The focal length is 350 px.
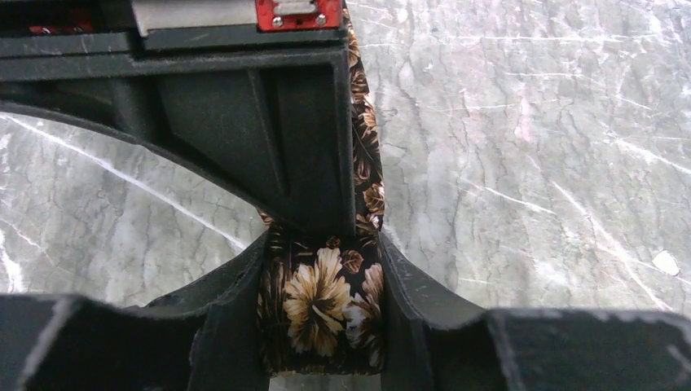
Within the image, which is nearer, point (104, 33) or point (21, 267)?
point (104, 33)

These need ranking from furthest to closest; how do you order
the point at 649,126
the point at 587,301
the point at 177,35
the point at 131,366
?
the point at 649,126 > the point at 587,301 > the point at 177,35 > the point at 131,366

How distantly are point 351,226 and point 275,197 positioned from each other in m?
0.03

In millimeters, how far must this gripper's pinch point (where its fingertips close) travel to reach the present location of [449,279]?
54

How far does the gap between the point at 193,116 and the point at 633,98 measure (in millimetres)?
203

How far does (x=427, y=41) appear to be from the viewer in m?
0.19

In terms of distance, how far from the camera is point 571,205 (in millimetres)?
158

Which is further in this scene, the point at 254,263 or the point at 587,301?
the point at 587,301

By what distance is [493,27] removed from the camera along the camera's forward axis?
189 millimetres

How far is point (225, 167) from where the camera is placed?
0.11 meters

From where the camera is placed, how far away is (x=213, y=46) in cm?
8.0

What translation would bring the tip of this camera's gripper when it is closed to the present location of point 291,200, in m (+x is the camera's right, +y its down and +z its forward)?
(-0.011, -0.016, -0.034)

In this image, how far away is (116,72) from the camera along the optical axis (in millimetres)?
84

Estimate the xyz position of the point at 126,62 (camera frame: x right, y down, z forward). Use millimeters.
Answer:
(-52, -32, 82)

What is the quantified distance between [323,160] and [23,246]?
0.504 ft

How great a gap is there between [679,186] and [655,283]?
0.158ft

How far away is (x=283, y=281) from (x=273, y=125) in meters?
0.04

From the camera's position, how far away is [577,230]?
15.5cm

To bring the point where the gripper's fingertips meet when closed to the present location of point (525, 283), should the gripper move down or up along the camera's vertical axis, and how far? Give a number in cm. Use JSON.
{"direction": "down", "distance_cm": 1.9}

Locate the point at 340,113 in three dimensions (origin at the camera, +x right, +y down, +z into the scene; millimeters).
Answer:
(-1, -23, 95)

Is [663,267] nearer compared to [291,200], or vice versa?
[291,200]

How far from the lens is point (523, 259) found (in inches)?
5.97

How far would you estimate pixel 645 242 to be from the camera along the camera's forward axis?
0.15 m

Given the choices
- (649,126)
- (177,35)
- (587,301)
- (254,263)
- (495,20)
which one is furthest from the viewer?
(495,20)

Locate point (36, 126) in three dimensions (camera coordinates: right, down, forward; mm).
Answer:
(-157, -36, 178)

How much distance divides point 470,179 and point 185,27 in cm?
13.0

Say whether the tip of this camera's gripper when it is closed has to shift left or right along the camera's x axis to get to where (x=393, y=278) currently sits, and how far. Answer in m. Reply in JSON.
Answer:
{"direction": "right", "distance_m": 0.019}
